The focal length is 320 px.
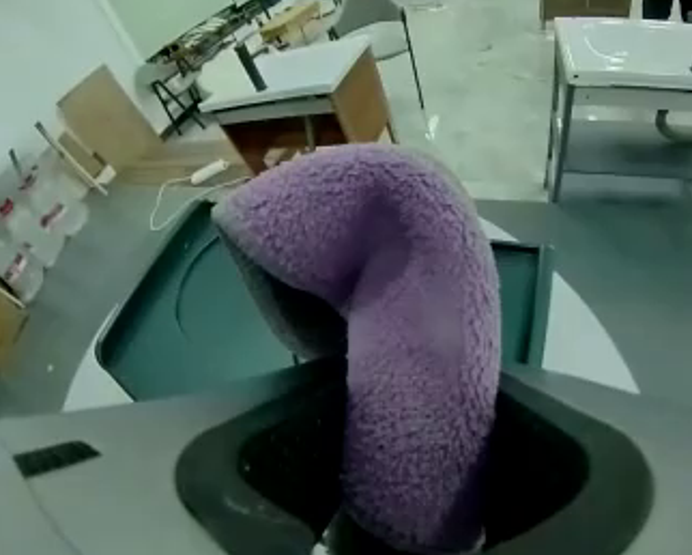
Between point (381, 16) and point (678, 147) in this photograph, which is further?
point (381, 16)

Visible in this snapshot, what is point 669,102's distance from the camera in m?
0.46

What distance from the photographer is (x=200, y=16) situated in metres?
3.13

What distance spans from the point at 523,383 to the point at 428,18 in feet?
13.27

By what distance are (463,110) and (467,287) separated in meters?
2.13

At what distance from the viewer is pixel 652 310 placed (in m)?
0.63

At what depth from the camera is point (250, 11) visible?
359.7 cm

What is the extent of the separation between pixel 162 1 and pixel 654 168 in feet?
14.93

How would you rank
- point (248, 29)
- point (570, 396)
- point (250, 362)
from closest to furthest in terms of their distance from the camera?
point (570, 396) → point (250, 362) → point (248, 29)

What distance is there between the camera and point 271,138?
1.45 metres

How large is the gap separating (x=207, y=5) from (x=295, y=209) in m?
4.86

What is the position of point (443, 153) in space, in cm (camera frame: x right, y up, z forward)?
(53.2, 67.5, 164.1)

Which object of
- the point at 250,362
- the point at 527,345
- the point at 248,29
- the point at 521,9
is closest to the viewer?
the point at 527,345

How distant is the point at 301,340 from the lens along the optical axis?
116mm

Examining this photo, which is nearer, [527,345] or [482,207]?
[527,345]

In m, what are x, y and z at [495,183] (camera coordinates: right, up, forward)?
(0.718, 0.437, 1.408)

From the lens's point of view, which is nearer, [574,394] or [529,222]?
[574,394]

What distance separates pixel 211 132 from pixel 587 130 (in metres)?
2.96

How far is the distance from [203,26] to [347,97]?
139.58 inches

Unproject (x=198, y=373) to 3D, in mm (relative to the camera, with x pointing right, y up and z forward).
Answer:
(-81, -54, 180)

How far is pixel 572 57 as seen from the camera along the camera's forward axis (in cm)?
54.2

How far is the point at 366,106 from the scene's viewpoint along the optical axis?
1112 mm

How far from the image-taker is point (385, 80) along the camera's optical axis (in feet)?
7.45
